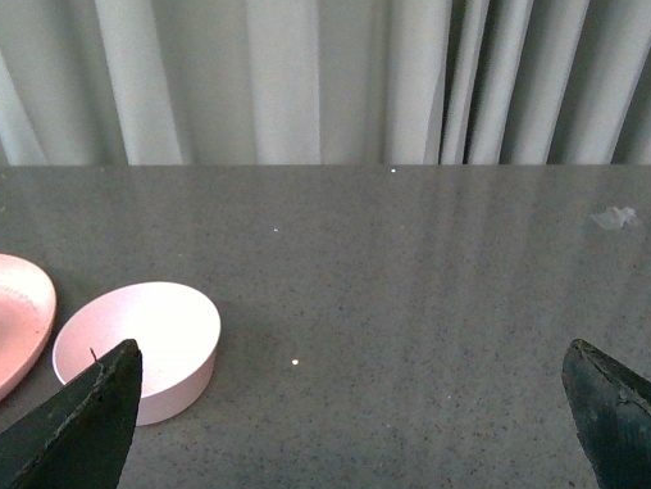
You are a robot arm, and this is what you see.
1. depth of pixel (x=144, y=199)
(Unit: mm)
About 643 mm
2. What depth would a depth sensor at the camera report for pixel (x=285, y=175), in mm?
About 710 mm
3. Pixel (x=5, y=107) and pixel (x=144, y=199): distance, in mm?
About 242 mm
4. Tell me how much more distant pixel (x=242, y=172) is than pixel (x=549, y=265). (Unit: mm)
About 187 mm
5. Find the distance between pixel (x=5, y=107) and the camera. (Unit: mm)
About 672 mm
